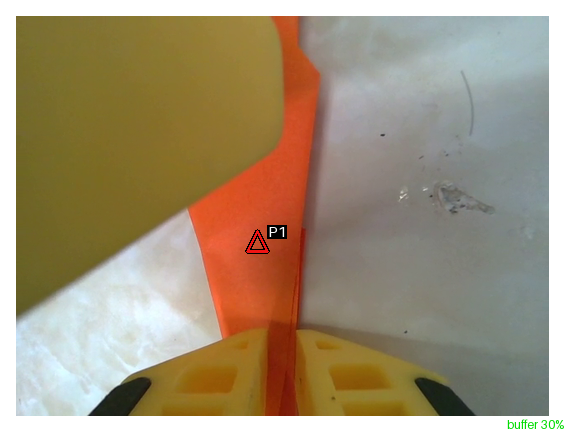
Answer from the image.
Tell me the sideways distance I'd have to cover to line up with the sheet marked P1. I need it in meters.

left 0.008 m

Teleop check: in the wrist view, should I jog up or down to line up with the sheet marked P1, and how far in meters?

up 0.025 m

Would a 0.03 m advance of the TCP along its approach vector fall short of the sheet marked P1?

no

